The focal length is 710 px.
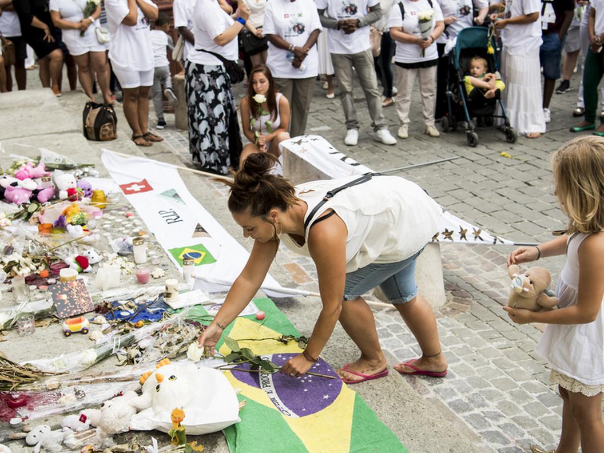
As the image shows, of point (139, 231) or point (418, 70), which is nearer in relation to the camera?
point (139, 231)

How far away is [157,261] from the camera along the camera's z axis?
4.72m

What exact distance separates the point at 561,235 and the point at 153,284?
8.09 feet

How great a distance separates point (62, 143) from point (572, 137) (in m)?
5.64

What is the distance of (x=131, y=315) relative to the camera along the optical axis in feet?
13.2

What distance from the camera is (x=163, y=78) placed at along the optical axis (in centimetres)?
911

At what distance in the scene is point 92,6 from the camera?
830 centimetres

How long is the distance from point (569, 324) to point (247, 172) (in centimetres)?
145

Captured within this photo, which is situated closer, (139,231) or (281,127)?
(139,231)

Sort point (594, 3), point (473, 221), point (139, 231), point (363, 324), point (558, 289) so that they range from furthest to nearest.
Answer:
point (594, 3) → point (473, 221) → point (139, 231) → point (363, 324) → point (558, 289)

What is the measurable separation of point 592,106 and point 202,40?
4.60 meters

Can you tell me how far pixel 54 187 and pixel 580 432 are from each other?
14.0ft

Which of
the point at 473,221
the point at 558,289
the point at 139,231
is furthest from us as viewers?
the point at 473,221

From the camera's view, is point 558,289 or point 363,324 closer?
point 558,289

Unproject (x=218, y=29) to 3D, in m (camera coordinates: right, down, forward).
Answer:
(-0.82, -1.95, 7.00)

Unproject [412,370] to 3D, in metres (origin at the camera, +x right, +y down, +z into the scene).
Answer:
(0.63, 0.82, 4.02)

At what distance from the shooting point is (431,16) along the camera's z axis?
8178mm

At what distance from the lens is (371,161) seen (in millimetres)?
7886

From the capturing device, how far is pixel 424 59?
837 cm

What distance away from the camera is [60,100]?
9550 millimetres

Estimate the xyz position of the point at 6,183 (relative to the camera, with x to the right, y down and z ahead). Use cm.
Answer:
(-230, -33, 548)

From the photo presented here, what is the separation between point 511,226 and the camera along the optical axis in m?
6.10

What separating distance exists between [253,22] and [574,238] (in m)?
7.14
